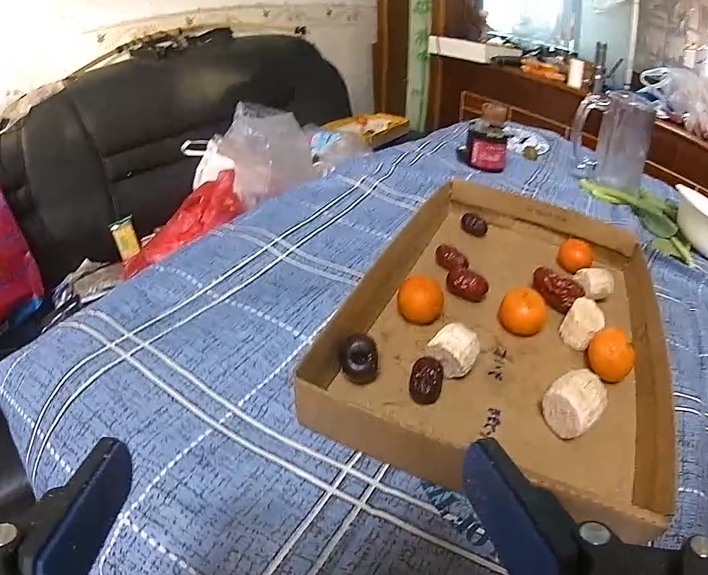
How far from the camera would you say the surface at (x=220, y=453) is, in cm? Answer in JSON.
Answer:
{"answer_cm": 19.4}
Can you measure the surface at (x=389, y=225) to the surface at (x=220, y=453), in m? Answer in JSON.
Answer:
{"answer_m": 0.278}
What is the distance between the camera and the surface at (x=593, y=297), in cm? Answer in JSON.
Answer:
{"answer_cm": 31.8}
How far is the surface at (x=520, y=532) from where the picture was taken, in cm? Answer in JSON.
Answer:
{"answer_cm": 7.2}
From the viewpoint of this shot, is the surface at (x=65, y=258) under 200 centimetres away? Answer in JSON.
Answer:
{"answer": true}
